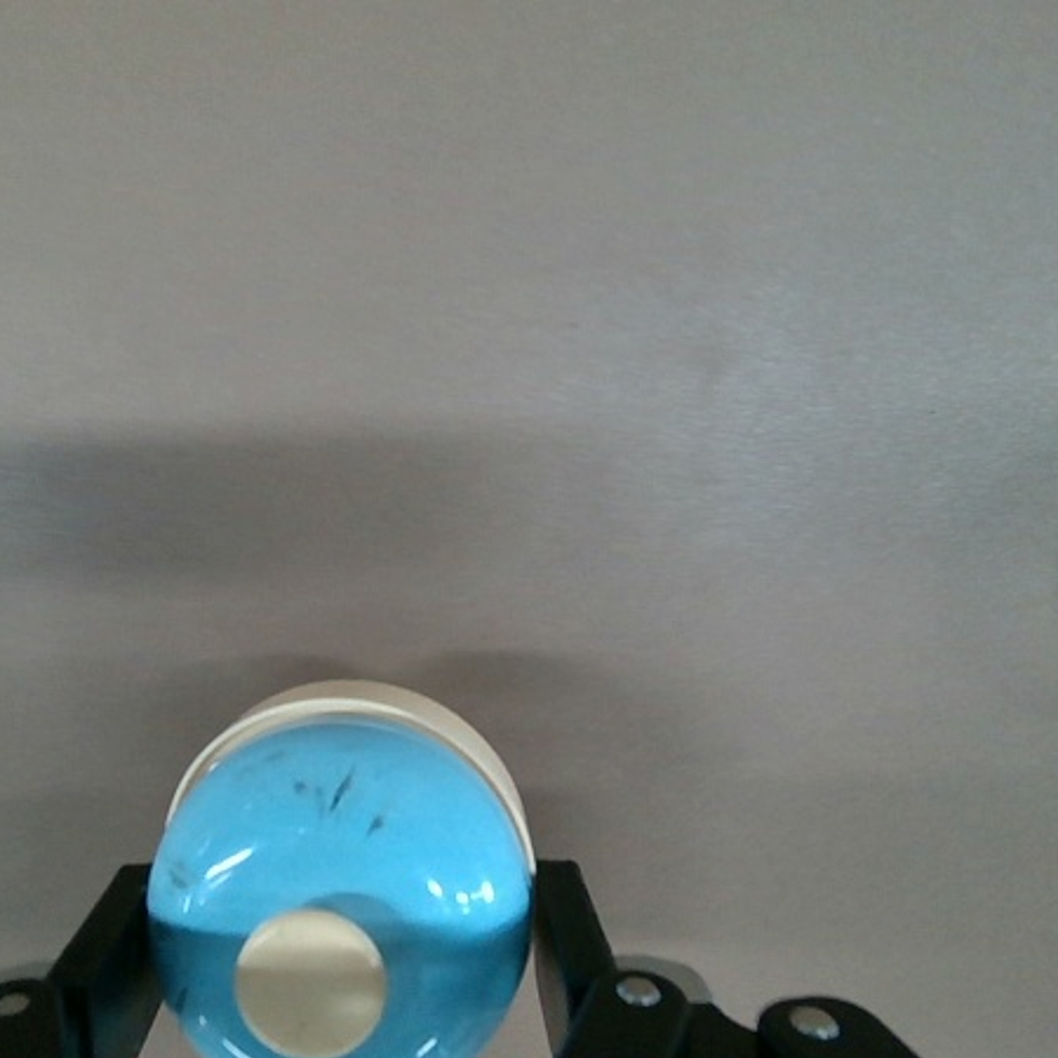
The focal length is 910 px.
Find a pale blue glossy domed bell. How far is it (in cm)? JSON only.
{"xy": [342, 892], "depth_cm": 11.9}
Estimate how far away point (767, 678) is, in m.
0.19
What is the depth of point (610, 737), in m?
0.19
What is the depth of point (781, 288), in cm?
17.7
